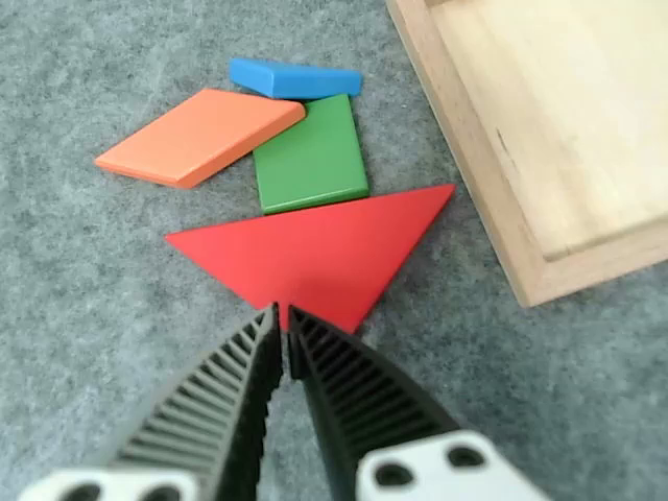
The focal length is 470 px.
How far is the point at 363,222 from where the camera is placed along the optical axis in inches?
5.98

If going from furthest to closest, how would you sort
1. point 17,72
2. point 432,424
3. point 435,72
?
1. point 17,72
2. point 435,72
3. point 432,424

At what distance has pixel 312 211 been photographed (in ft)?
0.508

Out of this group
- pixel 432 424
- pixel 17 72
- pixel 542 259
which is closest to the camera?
pixel 432 424

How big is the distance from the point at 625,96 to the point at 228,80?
5.56 inches

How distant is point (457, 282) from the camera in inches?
6.03

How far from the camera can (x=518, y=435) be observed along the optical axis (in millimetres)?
141

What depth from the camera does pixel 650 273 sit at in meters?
0.148

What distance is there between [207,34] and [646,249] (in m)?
0.172

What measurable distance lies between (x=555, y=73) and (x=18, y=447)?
0.726ft

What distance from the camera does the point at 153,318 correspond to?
0.160m

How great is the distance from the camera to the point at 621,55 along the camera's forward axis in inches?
6.48

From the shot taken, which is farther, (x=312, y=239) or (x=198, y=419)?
(x=312, y=239)

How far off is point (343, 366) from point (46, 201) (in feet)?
0.442

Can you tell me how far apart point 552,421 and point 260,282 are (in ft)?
0.320

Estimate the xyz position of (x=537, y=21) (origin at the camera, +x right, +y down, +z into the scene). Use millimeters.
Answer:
(74, -83, 171)

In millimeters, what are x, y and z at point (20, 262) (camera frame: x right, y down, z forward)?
(-112, 4, 169)

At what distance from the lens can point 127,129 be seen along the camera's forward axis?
0.178 metres

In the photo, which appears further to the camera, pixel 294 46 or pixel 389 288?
pixel 294 46

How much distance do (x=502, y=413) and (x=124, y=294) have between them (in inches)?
5.08

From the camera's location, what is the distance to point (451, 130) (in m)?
0.157

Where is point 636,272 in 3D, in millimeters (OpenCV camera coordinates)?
(95, 7, 149)

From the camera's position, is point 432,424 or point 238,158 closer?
point 432,424
